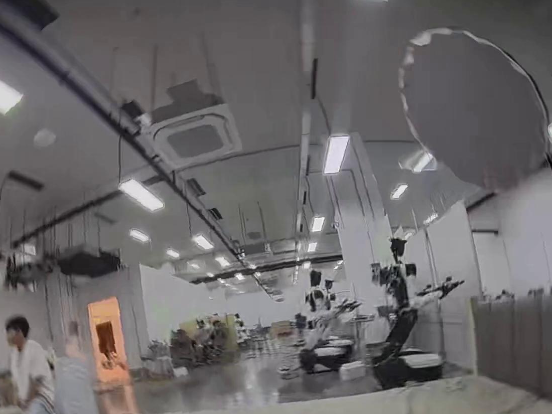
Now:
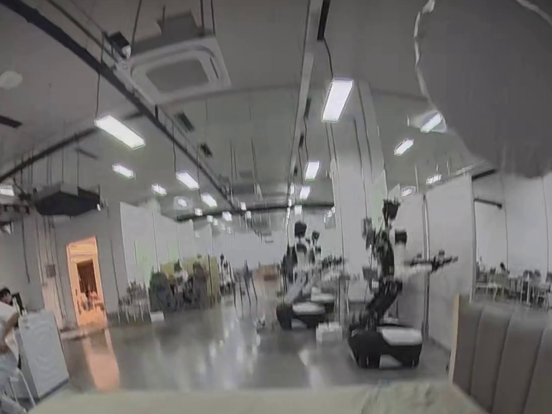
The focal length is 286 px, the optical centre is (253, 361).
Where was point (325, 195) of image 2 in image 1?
[332, 248]
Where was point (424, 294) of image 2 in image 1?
[438, 326]
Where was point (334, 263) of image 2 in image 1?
[349, 307]
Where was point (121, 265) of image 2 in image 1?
[142, 324]
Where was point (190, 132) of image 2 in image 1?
[202, 196]
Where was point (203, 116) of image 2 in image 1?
[214, 180]
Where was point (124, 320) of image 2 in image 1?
[147, 376]
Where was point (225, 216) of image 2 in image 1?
[237, 276]
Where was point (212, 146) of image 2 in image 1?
[221, 210]
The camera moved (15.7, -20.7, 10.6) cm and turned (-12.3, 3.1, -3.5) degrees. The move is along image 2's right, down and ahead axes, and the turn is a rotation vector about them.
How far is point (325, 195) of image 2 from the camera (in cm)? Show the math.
Match in image 1: (332, 248)
Lens distortion: too large to triangulate
Depth by eye ≈ 696.0 cm
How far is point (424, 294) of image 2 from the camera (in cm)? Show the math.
Match in image 1: (438, 326)
Lens distortion: too large to triangulate
Depth by eye ≈ 307.4 cm
